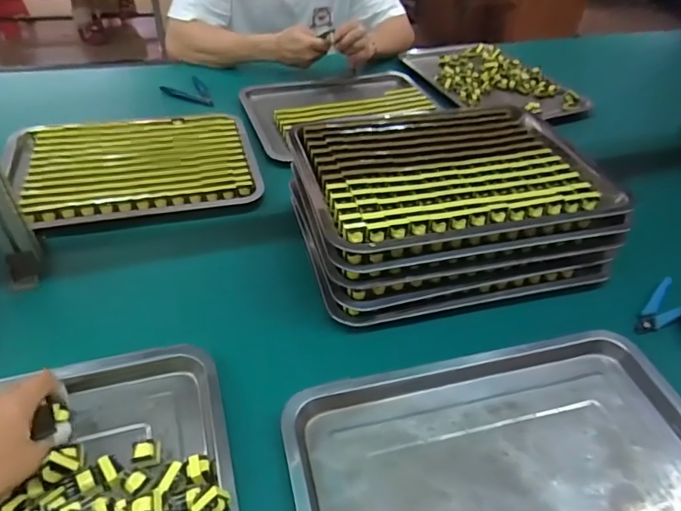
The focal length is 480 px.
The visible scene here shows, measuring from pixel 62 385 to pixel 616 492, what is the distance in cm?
52.2

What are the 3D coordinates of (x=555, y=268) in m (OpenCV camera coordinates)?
(0.287, 0.017, 0.634)

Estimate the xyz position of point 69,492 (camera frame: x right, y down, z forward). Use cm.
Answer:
(-22.1, 19.4, 39.0)

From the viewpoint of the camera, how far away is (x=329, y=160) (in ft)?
2.029

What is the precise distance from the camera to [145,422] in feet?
1.532

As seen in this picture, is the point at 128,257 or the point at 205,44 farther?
the point at 205,44

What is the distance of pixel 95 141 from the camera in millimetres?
819

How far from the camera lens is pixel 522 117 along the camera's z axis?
30.09 inches

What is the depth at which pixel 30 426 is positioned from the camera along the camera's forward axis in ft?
1.264

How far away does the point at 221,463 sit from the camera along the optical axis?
0.413 m

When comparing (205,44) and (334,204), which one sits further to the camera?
(205,44)

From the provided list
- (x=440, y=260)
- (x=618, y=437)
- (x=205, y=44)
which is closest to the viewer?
(x=618, y=437)

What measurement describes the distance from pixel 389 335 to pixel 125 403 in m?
0.408

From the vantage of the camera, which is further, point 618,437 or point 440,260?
point 440,260

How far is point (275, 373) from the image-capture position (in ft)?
2.580

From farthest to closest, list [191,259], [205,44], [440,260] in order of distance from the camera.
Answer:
[205,44], [191,259], [440,260]

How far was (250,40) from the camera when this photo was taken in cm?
107.5

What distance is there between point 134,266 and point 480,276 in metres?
0.505

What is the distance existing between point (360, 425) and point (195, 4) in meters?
1.053

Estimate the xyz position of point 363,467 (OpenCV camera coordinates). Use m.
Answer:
(0.021, 0.195, 0.439)

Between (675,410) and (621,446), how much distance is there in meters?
0.066

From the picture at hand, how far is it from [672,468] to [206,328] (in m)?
0.625

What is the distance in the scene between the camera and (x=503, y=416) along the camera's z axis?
47.3 centimetres
